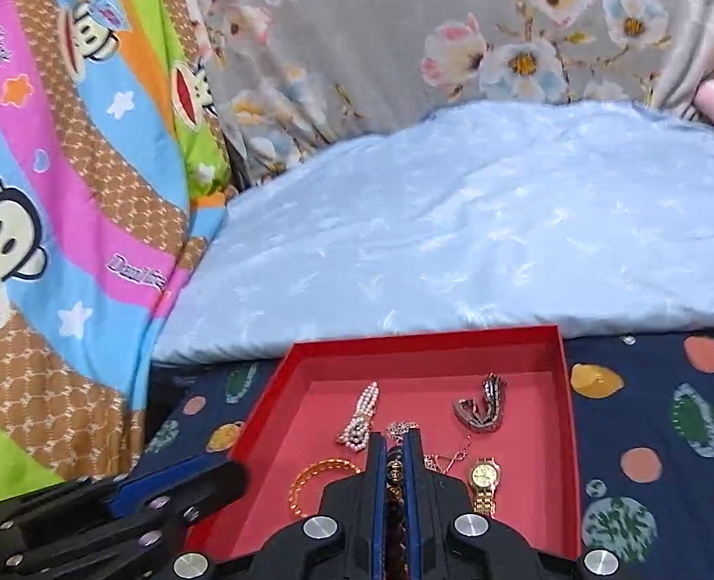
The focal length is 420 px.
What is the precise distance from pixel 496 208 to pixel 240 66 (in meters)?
0.871

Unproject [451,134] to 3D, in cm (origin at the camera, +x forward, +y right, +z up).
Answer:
(94.2, 21.9, 37.9)

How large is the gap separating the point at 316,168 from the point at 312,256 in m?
0.492

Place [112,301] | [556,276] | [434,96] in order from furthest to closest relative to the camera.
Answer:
[434,96]
[112,301]
[556,276]

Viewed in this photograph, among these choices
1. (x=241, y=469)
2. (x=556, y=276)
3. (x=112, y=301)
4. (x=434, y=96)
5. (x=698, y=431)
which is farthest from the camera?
(x=434, y=96)

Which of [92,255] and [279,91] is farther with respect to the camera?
[279,91]

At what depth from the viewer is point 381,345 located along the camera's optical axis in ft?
1.182

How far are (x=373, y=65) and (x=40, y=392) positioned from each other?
0.999 meters

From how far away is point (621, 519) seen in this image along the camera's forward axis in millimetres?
192

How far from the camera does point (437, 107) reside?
102.1 centimetres

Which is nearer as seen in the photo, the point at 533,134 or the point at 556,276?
the point at 556,276

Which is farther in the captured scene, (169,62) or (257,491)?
(169,62)

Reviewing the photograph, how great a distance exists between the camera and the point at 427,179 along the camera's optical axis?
0.745 m

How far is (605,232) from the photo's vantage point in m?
0.431

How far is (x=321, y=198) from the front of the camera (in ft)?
2.664

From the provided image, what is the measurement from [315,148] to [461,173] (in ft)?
1.915

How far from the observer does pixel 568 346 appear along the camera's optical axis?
1.087 ft

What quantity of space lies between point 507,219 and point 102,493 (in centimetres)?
52.3

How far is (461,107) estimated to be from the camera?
3.251 ft

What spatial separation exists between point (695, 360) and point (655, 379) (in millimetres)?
46

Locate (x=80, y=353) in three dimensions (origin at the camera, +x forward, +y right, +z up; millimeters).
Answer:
(481, -386, -73)

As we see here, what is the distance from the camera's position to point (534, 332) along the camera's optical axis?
30.9 centimetres

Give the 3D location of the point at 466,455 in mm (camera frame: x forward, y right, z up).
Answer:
(280, 79, -121)
